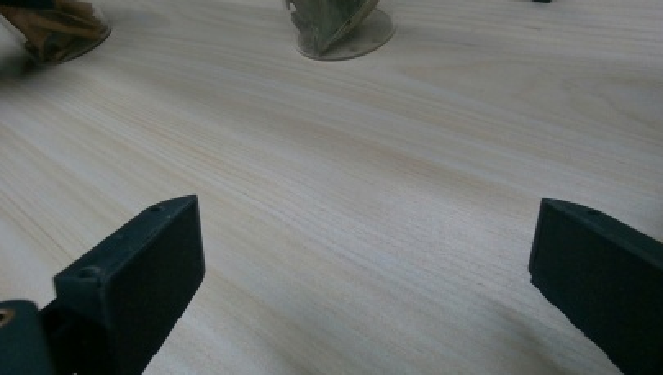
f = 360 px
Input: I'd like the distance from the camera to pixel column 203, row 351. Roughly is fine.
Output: 5 inches.
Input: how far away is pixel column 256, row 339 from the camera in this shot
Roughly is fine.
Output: 5 inches.
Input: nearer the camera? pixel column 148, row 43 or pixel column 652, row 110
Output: Pixel column 652, row 110.
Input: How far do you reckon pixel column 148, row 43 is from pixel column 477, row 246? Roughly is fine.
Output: 11 inches.
